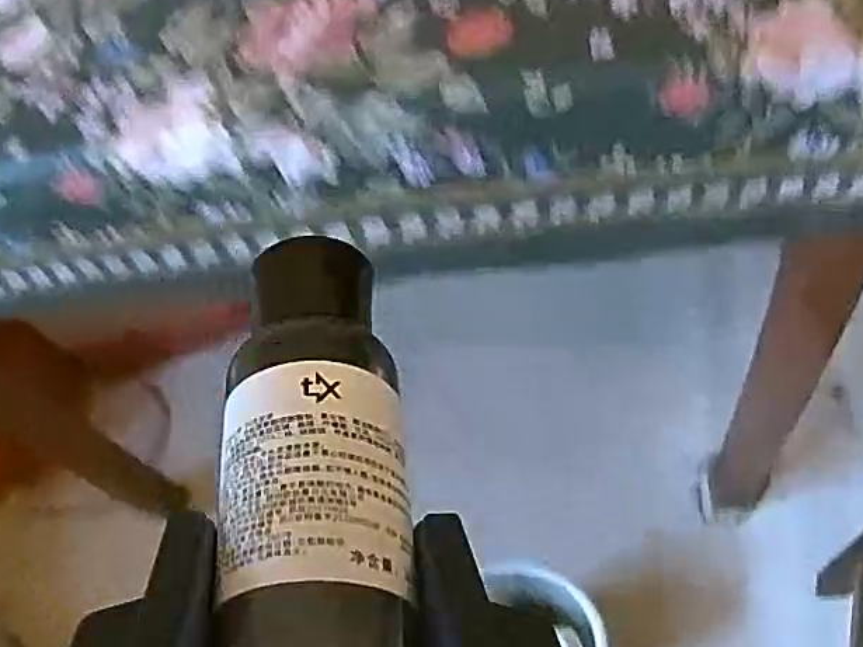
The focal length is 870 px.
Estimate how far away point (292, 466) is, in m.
0.114
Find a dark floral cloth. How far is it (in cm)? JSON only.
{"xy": [329, 62], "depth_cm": 34.3}
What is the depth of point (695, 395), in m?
0.956
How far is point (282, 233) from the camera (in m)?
0.404
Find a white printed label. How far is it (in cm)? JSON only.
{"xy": [317, 511], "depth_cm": 11.0}
